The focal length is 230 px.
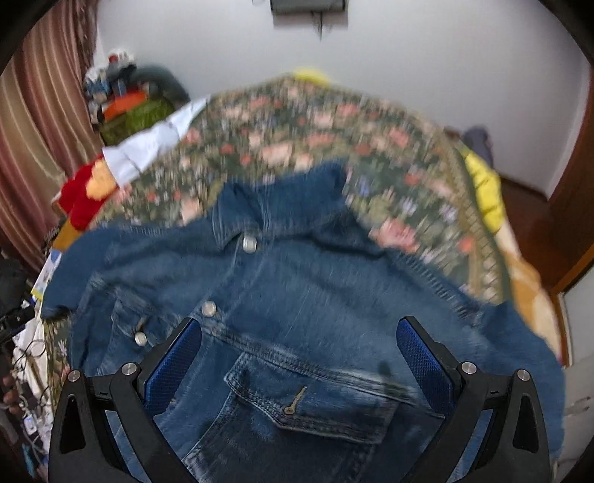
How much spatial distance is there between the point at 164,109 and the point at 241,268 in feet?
5.500

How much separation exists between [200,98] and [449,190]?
1702 mm

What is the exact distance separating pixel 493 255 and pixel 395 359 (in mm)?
184

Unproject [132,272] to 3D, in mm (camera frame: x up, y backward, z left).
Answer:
(-43, -281, 247)

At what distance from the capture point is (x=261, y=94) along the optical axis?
59.8 cm

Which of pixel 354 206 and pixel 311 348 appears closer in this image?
pixel 311 348

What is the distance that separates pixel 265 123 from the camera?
0.532m

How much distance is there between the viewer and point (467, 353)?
128mm

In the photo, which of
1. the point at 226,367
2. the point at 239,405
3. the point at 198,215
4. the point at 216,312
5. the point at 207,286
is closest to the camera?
the point at 239,405

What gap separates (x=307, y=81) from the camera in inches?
24.08

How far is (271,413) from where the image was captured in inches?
5.55

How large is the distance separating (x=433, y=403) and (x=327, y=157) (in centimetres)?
32.4

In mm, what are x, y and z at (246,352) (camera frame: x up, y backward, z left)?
(-98, -184, 45)

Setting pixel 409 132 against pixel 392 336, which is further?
pixel 409 132

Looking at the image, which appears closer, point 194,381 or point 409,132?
point 194,381

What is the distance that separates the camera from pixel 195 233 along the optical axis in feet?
1.004

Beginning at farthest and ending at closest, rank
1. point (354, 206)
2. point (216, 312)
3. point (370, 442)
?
point (354, 206), point (216, 312), point (370, 442)

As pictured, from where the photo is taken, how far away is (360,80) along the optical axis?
1099 millimetres

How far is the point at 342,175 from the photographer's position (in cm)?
26.3

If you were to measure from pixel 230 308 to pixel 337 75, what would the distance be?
1.423 metres

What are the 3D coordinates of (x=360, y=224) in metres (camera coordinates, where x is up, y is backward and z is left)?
(0.019, -0.248, -0.070)

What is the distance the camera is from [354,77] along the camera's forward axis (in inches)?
43.14

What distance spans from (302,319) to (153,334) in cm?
19.5
